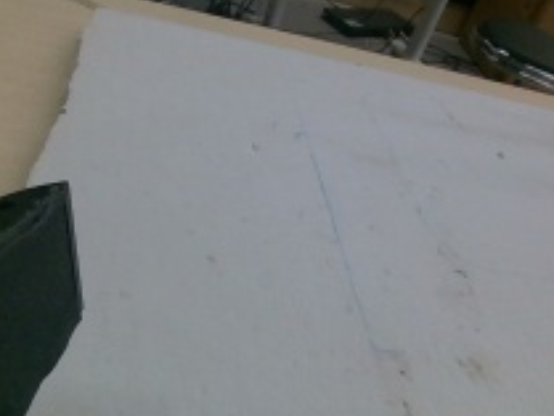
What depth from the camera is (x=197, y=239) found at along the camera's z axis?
0.791 ft

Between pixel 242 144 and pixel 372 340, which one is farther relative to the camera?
pixel 242 144

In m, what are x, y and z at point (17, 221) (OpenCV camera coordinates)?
(-0.034, 0.002, 0.076)

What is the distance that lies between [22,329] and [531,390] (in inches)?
8.43

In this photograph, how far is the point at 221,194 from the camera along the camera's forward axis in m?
0.268

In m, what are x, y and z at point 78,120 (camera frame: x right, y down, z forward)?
(-0.097, -0.043, 0.280)

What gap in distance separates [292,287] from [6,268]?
0.565ft

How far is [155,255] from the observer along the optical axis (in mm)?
227

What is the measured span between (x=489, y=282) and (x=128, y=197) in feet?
0.566

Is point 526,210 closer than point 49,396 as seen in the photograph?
No

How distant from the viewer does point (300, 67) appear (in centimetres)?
39.8

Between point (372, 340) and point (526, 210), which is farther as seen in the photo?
point (526, 210)

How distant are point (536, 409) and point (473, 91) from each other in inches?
12.18

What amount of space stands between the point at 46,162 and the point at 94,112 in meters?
0.048

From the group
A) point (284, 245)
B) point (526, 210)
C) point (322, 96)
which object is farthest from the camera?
point (322, 96)

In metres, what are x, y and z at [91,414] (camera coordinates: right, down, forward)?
(-0.055, 0.061, 0.173)

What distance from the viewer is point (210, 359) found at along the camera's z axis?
0.199 m

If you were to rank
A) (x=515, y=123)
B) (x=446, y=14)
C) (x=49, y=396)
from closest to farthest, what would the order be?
(x=49, y=396), (x=515, y=123), (x=446, y=14)

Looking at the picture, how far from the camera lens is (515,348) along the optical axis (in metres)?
0.247

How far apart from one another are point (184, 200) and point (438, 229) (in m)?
0.132

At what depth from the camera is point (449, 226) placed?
0.303 meters

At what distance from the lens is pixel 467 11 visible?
262.6 cm

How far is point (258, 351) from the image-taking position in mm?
207
